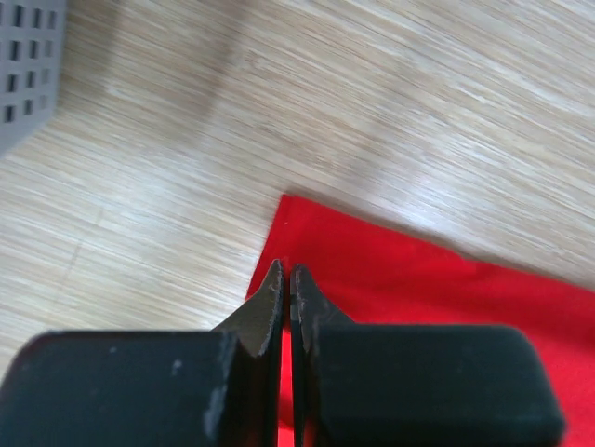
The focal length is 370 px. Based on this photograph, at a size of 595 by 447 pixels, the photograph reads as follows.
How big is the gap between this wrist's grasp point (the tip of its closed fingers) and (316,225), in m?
0.045

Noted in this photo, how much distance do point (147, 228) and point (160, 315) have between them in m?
0.055

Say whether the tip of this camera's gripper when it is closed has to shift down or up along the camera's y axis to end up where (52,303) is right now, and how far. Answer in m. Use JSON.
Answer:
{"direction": "down", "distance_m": 0.027}

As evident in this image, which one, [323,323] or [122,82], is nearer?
[323,323]

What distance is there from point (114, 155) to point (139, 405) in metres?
0.175

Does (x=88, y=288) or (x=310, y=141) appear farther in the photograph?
(x=88, y=288)

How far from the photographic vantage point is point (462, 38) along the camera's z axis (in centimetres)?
15.6

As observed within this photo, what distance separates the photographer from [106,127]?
0.174 m

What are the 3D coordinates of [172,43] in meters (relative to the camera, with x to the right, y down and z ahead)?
(-0.056, -0.080, 0.160)

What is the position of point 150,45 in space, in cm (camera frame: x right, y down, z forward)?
(-6.6, -8.0, 16.0)

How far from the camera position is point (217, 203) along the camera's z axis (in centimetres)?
18.7

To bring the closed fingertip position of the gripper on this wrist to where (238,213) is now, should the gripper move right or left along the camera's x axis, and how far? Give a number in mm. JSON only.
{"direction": "left", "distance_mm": 28}

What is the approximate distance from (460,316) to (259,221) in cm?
12.4

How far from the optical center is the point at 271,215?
0.189 meters

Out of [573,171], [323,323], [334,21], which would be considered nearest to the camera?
[323,323]

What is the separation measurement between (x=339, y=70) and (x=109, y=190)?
0.128 m

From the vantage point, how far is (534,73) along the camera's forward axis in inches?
6.30

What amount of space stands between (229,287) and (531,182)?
0.166 m

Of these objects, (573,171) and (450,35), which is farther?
(573,171)

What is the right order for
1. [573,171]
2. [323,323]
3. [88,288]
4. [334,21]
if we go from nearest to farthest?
[323,323], [334,21], [573,171], [88,288]

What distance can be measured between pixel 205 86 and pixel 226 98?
0.010 m

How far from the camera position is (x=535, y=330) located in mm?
207

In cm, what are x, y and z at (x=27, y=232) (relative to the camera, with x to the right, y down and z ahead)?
(-14.7, 0.4, 19.6)

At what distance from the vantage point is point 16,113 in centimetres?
12.8

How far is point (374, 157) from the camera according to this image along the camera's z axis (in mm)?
176

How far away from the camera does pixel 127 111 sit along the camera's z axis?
0.171 m

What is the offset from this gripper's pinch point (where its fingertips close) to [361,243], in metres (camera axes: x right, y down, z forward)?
(0.036, -0.009, 0.042)
